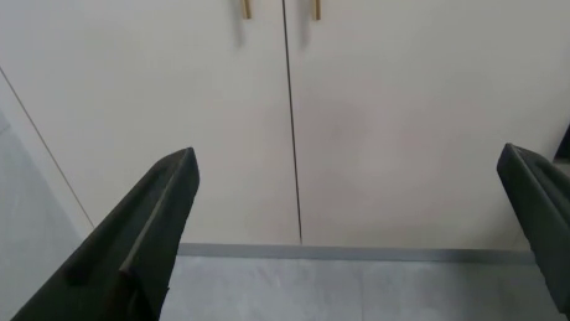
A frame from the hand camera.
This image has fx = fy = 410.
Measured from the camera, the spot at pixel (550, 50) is 45.6 centimeters away.
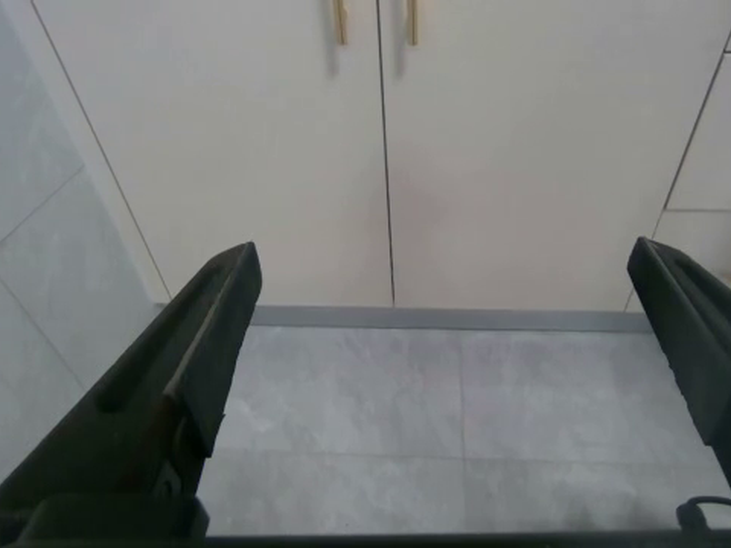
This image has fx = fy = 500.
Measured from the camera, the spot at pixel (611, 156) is 60.8 centimeters away.
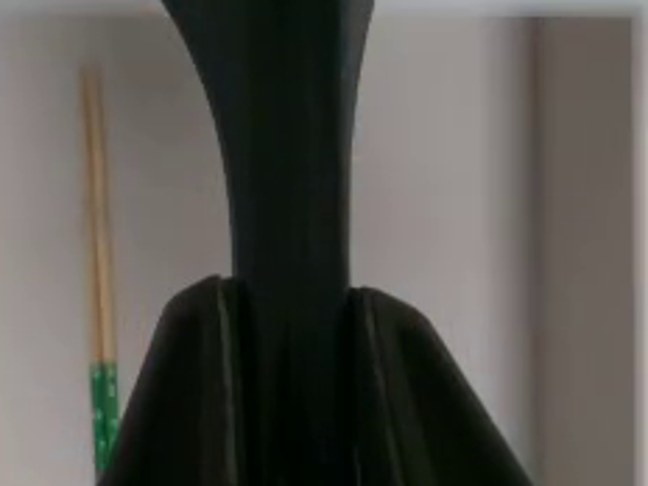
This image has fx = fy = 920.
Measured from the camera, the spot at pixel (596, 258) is 37.9 centimeters away.
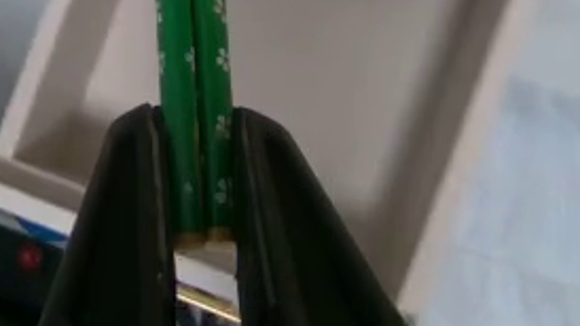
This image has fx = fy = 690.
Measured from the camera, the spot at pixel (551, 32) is 71.9 centimeters away.
